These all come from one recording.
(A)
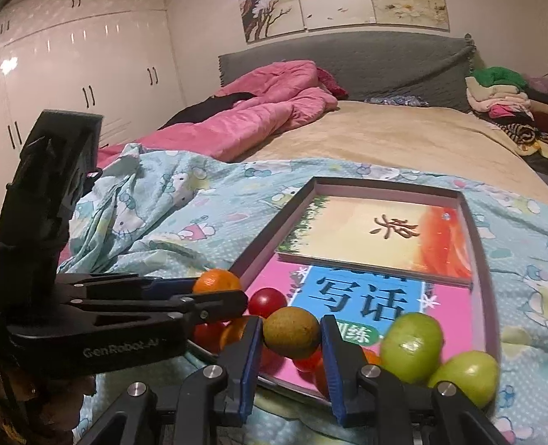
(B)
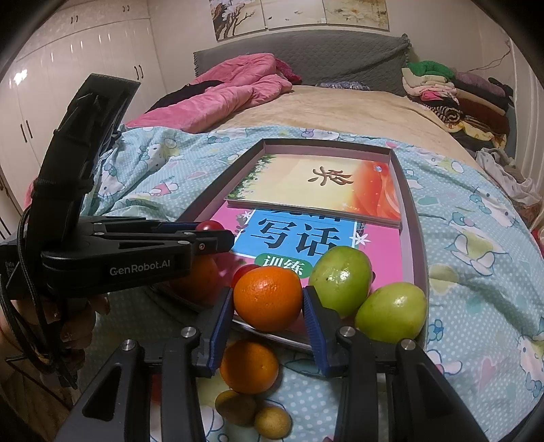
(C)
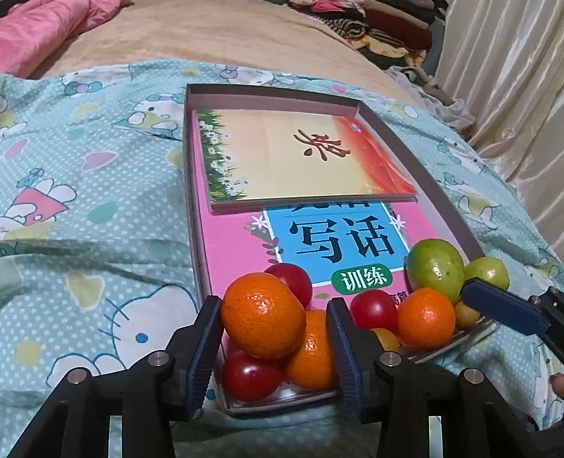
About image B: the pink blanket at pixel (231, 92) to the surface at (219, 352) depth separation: 607 millimetres
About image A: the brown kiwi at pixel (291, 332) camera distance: 102 millimetres
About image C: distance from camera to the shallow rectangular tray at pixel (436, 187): 253 millimetres
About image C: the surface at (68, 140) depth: 201 millimetres
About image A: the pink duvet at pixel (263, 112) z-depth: 811 millimetres
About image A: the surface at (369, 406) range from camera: 58 millimetres
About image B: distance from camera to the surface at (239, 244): 204 millimetres
